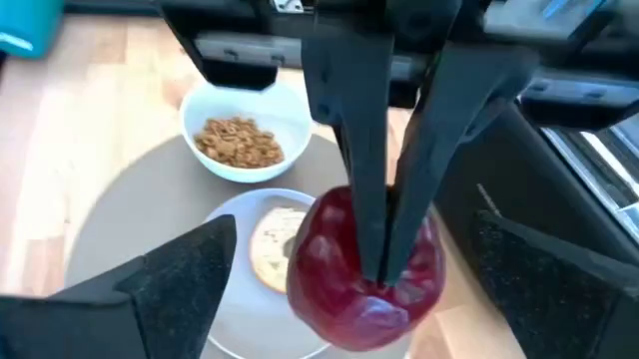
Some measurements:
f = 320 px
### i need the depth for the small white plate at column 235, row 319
326 millimeters

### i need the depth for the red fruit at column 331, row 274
118 millimeters

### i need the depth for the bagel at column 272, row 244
360 millimeters

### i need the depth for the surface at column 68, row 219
349 millimeters

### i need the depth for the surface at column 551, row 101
143 millimeters

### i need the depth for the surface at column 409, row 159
107 millimeters

